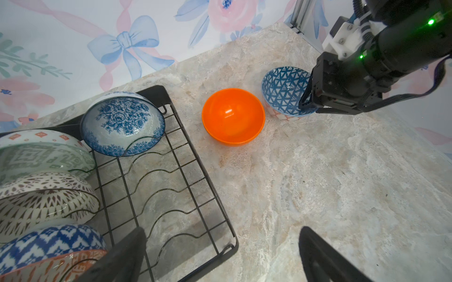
I'm trying to figure out which is farther from the gripper's fingertips, the dish rack at x=201, y=246 or the blue-and-white floral bowl at x=123, y=122. Which is it? blue-and-white floral bowl
In the displayed image, does the dish rack at x=201, y=246 lie down or up relative to the plain orange bowl at x=233, y=115? down
The blue-and-white floral bowl at x=123, y=122 stays put; if you carried the plain orange bowl at x=233, y=115 there, would you move it right or left across the image? left
Is a 0.4 metres forward movement of the gripper going to undershoot the plain orange bowl at x=233, y=115 with the fingertips? Write 1 for yes and 0 for no. 0
